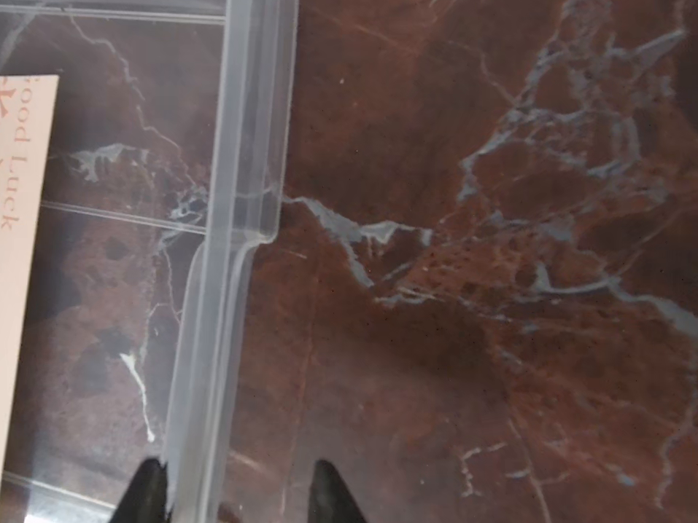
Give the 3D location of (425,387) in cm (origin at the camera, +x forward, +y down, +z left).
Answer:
(14.8, 3.1, -1.9)

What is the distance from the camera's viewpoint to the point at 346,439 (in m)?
0.149

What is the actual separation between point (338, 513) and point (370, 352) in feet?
0.217

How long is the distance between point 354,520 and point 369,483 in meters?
0.069

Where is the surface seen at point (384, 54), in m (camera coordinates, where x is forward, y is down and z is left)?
(0.145, -0.057, -0.009)

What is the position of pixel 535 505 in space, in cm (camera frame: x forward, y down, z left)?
(14.8, 5.7, -4.4)

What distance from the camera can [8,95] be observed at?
0.134 meters

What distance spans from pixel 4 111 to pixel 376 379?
0.455 ft

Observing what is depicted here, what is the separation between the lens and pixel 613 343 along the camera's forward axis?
0.146 m

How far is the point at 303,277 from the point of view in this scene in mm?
148

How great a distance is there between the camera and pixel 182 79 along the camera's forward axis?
14.7 centimetres

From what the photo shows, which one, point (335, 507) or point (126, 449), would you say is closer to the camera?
point (335, 507)

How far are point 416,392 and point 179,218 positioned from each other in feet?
0.275

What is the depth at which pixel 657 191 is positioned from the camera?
0.145 meters

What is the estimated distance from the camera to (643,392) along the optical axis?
0.481ft

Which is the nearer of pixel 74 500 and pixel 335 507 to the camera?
pixel 335 507

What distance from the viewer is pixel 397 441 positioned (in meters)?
0.149

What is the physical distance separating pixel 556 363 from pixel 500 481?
3.2 centimetres

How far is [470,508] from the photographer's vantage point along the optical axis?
5.86 inches

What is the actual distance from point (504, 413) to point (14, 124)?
163mm

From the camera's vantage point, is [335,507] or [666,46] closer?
[335,507]
